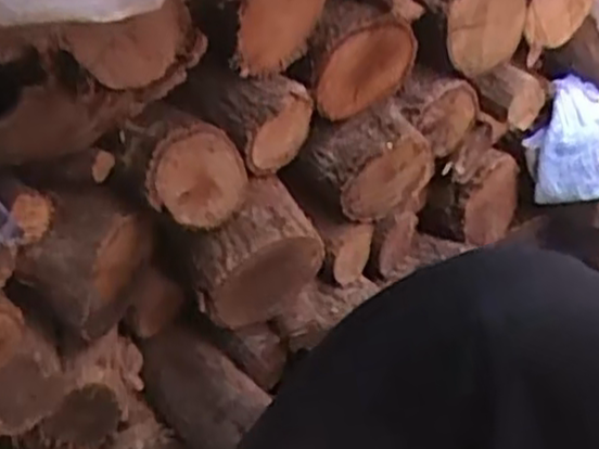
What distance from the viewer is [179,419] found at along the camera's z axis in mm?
710

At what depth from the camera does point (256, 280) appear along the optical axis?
0.685 m

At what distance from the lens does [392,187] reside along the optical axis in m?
0.750

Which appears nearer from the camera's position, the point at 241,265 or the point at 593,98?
the point at 241,265

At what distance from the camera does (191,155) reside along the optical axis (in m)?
0.623

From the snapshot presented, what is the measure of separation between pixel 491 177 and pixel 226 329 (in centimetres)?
33.4

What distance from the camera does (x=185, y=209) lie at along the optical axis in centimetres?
62.7

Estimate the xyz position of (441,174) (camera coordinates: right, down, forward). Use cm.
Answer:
(13.9, -5.0, 81.1)

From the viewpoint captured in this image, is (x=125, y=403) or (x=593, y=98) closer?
(x=125, y=403)

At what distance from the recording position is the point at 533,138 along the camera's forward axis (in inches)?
34.93

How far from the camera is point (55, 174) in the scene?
628 mm

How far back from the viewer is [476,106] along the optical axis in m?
0.787

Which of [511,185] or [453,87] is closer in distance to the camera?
[453,87]

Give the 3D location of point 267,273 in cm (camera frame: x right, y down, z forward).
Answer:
(-2.7, 4.2, 68.5)

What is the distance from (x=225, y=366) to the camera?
0.714 metres

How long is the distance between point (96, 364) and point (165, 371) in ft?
0.245

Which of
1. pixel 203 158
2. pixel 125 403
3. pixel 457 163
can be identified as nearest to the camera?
pixel 203 158

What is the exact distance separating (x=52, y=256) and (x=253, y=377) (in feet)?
0.715

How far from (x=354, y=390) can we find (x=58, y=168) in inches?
12.04

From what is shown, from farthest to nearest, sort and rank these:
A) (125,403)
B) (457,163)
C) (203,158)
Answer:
(457,163)
(125,403)
(203,158)

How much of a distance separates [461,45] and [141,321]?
377 millimetres

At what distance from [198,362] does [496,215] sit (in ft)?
1.216

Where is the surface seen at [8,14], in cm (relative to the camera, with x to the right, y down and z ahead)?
(-12.1, -8.8, 33.1)
